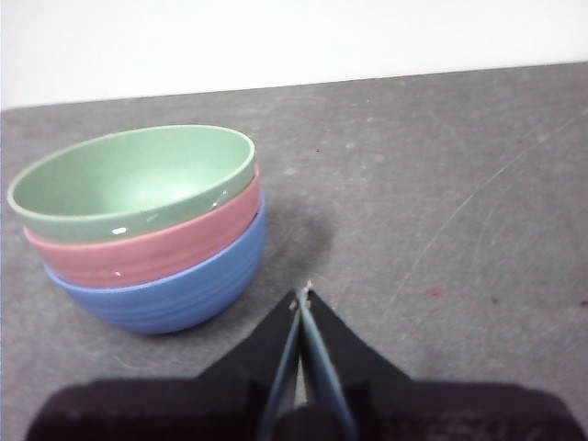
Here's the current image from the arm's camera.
Lining my fingers up with the green bowl near 119,186 takes a sideways move of 145 mm left.
With respect to the gripper tips, the lateral displacement of the blue bowl near 170,303 is 82 mm left.
The fingertips would come level with the blue bowl near 170,303 after a forward move of 116 mm.
The gripper's remaining advance to be level with the green bowl near 119,186 is 214 mm.
